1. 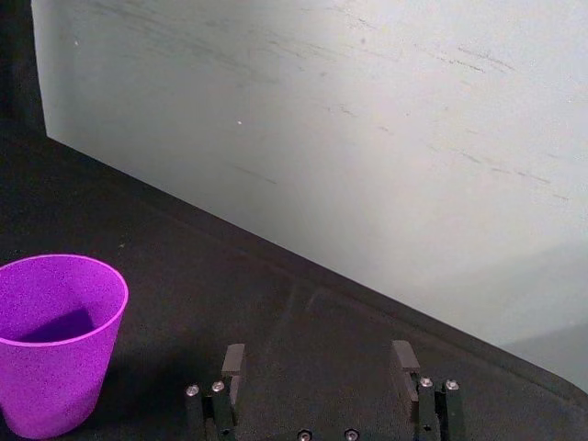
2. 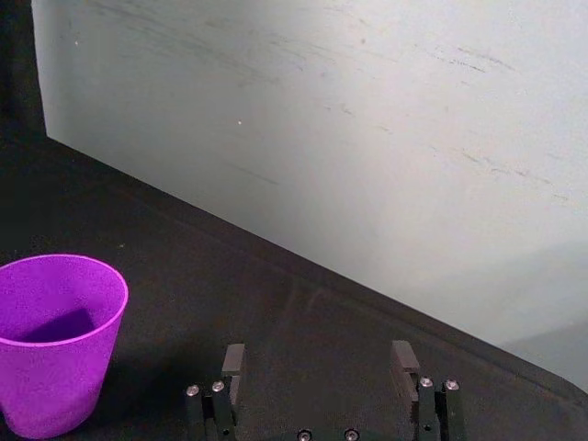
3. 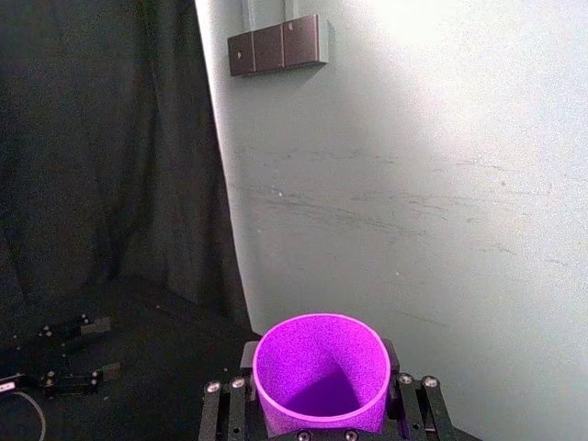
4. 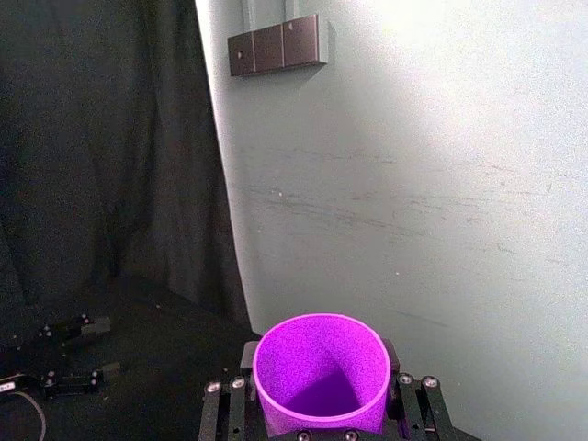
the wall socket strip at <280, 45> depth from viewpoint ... 0.774 metres
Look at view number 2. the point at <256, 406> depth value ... 0.255 metres
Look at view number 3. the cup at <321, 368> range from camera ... 0.164 metres
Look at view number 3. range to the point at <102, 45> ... 0.792 metres
